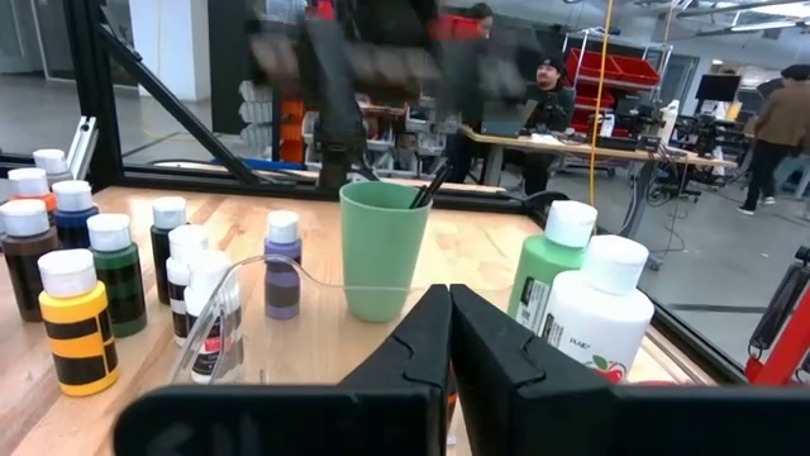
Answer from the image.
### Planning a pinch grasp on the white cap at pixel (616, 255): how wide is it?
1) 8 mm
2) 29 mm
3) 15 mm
2)

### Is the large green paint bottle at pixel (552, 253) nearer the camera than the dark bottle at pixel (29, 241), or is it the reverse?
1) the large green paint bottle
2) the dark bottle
1)

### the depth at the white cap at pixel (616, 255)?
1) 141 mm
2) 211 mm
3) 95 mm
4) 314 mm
2)

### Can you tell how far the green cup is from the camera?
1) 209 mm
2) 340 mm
2)

